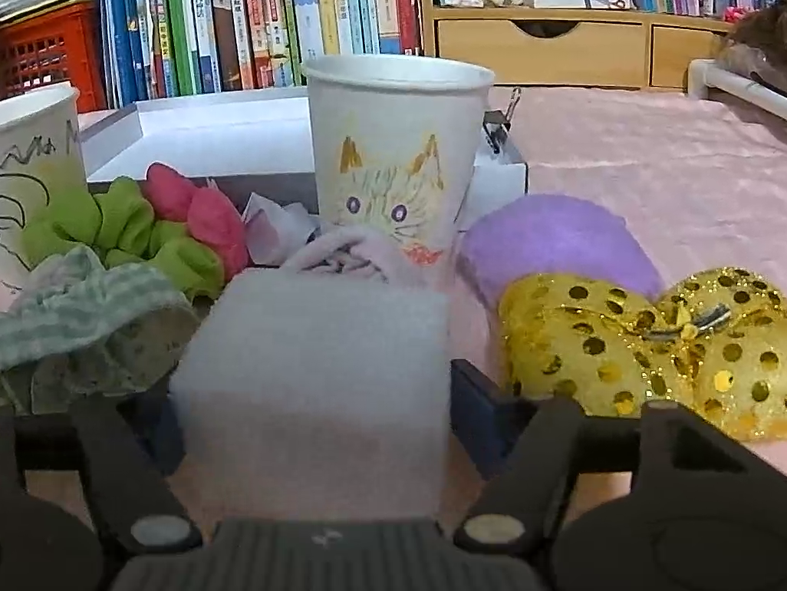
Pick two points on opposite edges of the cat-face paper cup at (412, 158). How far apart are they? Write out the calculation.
True span ≈ 6.2 cm
Endpoints: (312, 139), (473, 170)
Span in pixels = sqrt((473 - 312)^2 + (170 - 139)^2) = 164 px
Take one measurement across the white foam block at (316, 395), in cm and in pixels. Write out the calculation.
True span ≈ 5.3 cm
Endpoints: (171, 395), (448, 395)
Span in pixels = 448 - 171 = 277 px
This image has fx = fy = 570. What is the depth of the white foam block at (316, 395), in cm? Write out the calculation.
Distance = focal length * true span / span in pixels = 570 * 5.3 / 277 = 10.9 cm
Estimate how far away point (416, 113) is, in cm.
18.7
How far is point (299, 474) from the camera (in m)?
0.10
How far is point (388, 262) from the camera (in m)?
0.17
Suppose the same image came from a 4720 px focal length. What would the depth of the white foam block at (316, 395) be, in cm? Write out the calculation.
Distance = focal length * true span / span in pixels = 4720 * 5.3 / 277 = 90.3 cm
